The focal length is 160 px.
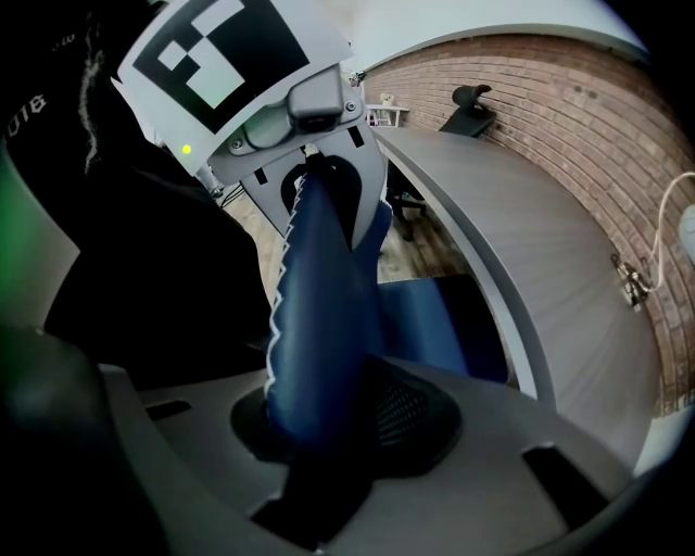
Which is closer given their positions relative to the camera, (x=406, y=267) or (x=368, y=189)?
(x=368, y=189)

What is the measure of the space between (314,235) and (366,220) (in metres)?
0.06

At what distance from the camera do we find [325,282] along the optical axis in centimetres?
8.1

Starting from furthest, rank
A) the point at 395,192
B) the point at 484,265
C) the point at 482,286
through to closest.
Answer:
the point at 395,192
the point at 482,286
the point at 484,265

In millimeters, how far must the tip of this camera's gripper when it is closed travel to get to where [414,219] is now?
1387

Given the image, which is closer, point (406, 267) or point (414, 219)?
point (406, 267)

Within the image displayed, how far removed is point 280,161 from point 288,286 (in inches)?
3.17

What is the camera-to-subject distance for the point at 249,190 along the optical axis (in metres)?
0.09

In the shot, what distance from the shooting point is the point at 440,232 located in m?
1.17

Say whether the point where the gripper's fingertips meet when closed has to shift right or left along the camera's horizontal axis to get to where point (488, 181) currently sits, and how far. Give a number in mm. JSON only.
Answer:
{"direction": "right", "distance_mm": 295}

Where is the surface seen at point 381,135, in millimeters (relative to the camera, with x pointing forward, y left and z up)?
(432, -114, 454)

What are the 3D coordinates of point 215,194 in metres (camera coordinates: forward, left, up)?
(1.874, 1.916, 1.166)

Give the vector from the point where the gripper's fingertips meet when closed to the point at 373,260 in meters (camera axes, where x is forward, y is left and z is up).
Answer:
(0.077, -0.037, 0.069)

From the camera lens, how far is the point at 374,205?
12.2cm

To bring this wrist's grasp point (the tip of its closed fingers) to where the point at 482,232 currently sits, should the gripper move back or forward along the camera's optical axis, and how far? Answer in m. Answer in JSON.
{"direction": "forward", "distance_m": 0.057}

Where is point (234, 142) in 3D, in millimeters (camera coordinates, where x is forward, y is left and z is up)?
(67, 65, 76)

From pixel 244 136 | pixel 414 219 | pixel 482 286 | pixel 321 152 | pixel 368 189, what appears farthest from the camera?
pixel 414 219

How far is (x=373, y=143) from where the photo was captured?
8.8 centimetres

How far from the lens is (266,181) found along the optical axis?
0.310 ft

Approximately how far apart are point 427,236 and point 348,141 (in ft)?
4.12

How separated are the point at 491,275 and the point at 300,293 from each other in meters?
0.21

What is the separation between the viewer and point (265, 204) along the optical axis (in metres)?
0.10

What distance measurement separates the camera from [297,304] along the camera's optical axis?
0.06 m

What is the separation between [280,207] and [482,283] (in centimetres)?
26.2

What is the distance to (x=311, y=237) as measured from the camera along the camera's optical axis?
82 millimetres

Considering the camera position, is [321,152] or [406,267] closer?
[321,152]

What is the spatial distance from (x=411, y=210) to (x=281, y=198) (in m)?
1.47
